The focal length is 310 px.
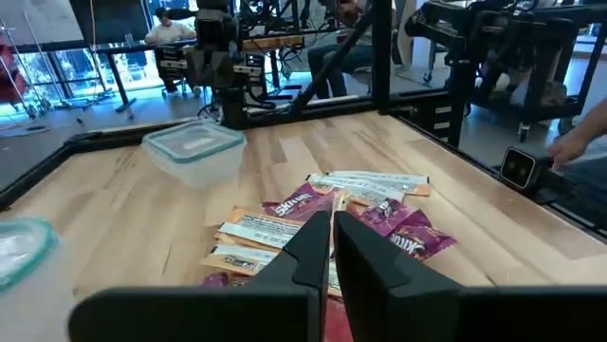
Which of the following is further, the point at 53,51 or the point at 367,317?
the point at 53,51

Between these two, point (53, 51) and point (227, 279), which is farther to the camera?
point (53, 51)

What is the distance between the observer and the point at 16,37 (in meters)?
3.622

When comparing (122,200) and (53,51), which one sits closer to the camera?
(122,200)

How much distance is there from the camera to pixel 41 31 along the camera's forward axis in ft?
11.986

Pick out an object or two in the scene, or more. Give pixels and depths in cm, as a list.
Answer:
- candy (305,201): 40.1 cm

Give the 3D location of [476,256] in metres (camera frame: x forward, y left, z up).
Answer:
(0.307, -0.172, -0.083)

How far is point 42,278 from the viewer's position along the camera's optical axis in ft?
0.783

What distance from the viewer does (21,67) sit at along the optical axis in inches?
147.54

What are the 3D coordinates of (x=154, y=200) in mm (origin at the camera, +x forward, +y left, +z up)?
(479, 238, -41)

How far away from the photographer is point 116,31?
3.771 meters

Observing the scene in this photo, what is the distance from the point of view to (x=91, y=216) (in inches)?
17.68

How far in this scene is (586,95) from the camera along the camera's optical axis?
2.466m

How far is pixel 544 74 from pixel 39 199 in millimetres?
3095

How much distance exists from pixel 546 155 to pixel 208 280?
441 millimetres

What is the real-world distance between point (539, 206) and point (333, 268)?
0.947 feet

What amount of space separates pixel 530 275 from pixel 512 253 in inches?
1.23

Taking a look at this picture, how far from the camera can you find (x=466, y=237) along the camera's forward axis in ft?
1.108
